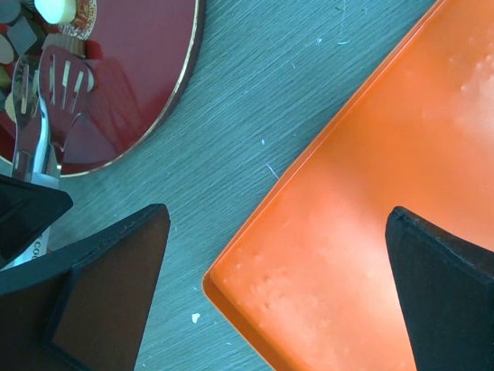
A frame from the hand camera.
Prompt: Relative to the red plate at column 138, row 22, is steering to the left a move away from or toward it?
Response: toward

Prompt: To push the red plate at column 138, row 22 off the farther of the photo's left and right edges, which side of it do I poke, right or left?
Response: left

